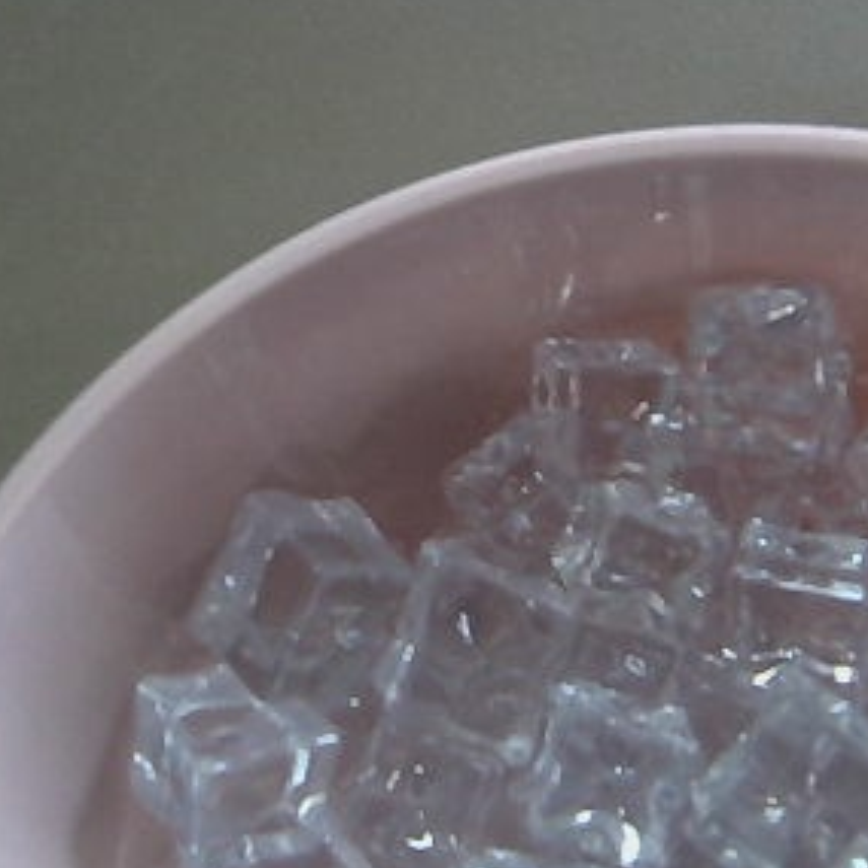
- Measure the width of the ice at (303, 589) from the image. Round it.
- 1 inch
